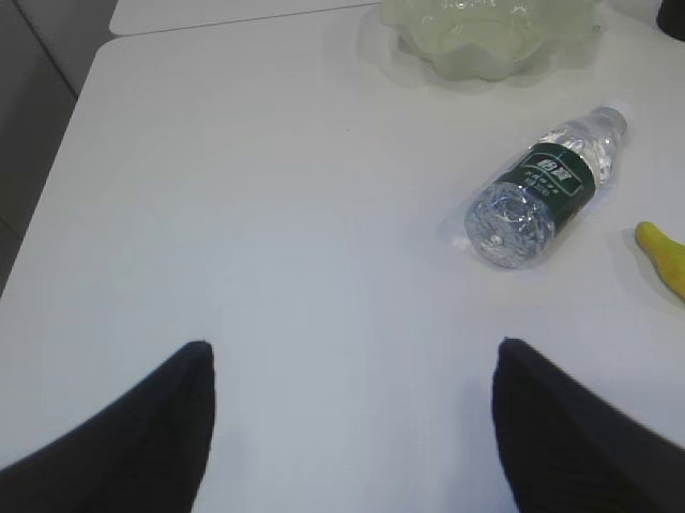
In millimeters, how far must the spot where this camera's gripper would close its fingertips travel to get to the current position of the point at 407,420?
237

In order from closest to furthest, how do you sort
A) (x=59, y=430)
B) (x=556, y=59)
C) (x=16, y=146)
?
(x=59, y=430) → (x=556, y=59) → (x=16, y=146)

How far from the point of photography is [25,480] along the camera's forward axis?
6.8cm

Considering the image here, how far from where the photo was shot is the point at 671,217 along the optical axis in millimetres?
414

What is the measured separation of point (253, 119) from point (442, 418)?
1.149 feet

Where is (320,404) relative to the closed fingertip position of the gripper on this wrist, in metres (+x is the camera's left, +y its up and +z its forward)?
(0.018, -0.075, 0.231)

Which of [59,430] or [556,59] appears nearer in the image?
[59,430]

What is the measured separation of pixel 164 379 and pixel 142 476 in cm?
1.8

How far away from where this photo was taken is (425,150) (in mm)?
489

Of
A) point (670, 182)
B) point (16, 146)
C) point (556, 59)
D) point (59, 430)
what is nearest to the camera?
point (59, 430)

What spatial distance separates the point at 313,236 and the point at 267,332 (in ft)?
0.305

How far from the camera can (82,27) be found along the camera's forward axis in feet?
4.297

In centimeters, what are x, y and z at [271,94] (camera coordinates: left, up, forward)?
(7.7, 15.5, 56.5)

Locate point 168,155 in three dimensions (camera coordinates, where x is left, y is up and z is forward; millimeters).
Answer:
(172, 82, 520)

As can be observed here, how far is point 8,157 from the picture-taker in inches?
48.73

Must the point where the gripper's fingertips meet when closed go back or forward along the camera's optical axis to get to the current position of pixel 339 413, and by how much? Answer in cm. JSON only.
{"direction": "forward", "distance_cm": 22.7}

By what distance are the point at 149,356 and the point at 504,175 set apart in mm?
292

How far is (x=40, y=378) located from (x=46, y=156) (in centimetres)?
117.8

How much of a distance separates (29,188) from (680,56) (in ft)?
4.475

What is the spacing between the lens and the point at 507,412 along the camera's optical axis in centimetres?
10.9

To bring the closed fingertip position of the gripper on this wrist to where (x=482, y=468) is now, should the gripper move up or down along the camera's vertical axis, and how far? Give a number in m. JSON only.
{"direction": "down", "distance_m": 0.103}

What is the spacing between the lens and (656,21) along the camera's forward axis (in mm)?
571

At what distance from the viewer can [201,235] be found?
452 millimetres

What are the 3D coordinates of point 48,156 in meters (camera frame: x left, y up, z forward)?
(0.766, 0.214, 1.381)

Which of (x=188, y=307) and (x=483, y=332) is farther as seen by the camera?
(x=188, y=307)

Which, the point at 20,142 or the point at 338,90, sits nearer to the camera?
the point at 338,90

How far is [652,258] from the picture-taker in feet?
1.291
